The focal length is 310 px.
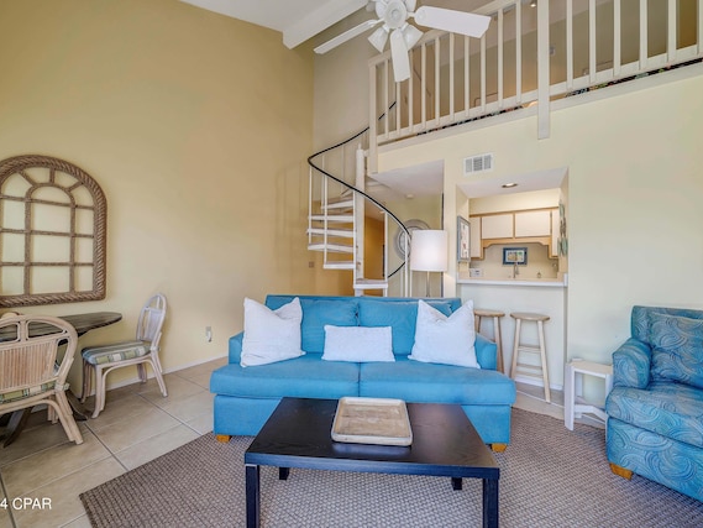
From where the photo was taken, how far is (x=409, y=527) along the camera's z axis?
53.8 inches

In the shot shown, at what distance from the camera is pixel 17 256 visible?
2.46m

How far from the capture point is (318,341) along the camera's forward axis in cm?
256

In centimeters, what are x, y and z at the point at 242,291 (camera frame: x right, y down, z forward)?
(-146, 37, 416)

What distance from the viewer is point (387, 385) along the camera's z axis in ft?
6.48

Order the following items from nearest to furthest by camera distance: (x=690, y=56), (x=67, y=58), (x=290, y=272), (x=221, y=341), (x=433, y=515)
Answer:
(x=433, y=515) < (x=690, y=56) < (x=67, y=58) < (x=221, y=341) < (x=290, y=272)

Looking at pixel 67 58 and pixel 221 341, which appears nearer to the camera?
pixel 67 58

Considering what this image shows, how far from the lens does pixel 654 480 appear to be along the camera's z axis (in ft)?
5.14

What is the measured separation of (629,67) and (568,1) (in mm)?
807

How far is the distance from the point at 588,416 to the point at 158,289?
410 cm

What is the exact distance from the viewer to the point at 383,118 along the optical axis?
4248 mm

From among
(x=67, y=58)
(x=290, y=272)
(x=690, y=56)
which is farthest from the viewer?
(x=290, y=272)

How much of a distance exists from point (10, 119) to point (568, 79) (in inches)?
182

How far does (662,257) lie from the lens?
92.3 inches

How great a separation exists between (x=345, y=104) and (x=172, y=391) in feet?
15.1

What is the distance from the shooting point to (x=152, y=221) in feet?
10.7

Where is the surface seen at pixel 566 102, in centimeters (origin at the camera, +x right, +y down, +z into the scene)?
(195, -147, 273)

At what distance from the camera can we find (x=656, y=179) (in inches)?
93.5

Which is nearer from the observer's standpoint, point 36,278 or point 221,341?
point 36,278

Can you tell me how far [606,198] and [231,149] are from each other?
4083mm

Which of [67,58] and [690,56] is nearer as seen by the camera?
[690,56]

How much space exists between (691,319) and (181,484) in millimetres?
3232

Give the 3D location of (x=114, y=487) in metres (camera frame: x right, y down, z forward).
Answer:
(-1.25, 1.18, 1.65)
